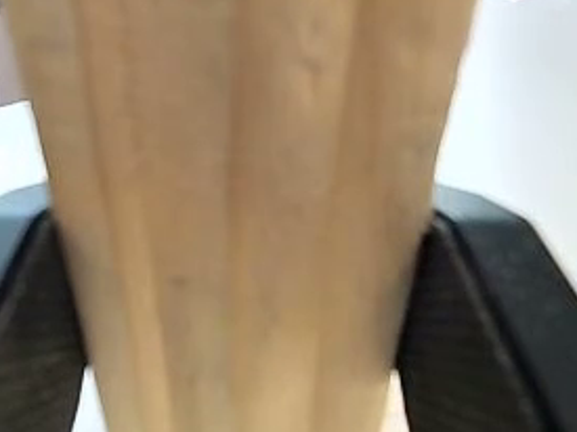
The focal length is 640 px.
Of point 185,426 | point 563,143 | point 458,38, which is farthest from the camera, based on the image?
point 563,143

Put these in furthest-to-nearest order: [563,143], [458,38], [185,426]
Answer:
[563,143], [185,426], [458,38]

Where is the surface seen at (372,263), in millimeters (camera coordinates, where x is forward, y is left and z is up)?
(74, -9, -5)

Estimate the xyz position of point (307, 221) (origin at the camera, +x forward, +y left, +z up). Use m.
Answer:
(0.068, -0.002, 0.000)

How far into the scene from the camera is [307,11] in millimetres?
56

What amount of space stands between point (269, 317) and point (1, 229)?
0.032m

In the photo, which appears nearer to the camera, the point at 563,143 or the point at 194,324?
the point at 194,324

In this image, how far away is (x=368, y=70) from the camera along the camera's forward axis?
6.0 centimetres

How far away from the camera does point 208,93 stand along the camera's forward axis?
59mm

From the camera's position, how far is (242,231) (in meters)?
0.068

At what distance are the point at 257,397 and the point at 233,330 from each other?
0.47 inches

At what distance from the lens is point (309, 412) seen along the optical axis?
86mm

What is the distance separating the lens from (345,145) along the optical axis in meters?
0.064

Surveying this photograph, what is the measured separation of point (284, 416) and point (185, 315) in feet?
0.070

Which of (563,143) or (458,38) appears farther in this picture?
(563,143)

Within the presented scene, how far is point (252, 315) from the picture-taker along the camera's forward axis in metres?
0.075

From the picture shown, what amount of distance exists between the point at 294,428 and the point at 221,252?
31mm

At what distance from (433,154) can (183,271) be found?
0.030m

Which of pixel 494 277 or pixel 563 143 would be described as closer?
pixel 494 277

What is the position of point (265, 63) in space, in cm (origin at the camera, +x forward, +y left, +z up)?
(5.8, 0.2, 1.4)

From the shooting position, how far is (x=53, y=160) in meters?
0.065

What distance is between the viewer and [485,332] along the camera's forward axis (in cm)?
6.5
